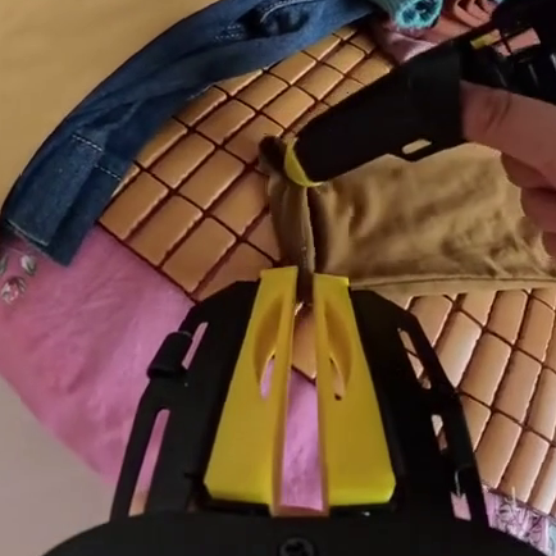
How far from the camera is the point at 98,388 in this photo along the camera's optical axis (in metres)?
0.173

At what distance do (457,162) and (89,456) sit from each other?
11.89 inches

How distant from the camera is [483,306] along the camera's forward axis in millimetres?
198

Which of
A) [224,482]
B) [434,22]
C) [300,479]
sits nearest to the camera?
[224,482]

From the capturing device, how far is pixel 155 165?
207mm

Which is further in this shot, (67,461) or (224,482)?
(67,461)

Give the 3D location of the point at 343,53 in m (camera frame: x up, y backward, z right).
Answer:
(0.193, -0.268, 0.053)

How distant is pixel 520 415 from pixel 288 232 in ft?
0.582

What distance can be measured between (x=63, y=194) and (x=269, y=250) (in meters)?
0.115

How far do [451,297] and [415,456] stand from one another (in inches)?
6.12

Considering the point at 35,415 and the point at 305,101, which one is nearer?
the point at 35,415

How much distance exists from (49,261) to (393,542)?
214 mm

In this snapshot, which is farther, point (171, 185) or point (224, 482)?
point (171, 185)

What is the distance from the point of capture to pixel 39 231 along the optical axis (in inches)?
6.41

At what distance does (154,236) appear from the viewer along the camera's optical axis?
0.635ft

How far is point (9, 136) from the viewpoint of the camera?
14.5 cm

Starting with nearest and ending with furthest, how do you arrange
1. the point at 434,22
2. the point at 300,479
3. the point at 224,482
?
the point at 224,482
the point at 300,479
the point at 434,22

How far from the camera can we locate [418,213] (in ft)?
0.702

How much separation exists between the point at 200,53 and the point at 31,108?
0.098m

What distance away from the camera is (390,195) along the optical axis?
21.5 cm

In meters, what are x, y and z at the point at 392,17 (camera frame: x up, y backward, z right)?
(0.187, -0.207, 0.078)

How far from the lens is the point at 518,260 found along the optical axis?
0.690ft

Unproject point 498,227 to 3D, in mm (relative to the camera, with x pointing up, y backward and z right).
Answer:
(35, -218, 153)
